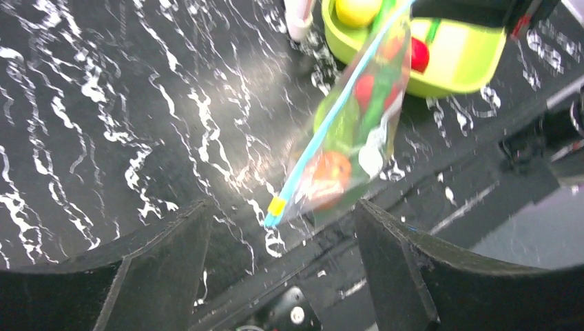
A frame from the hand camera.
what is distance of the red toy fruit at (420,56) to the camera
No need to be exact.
0.45 m

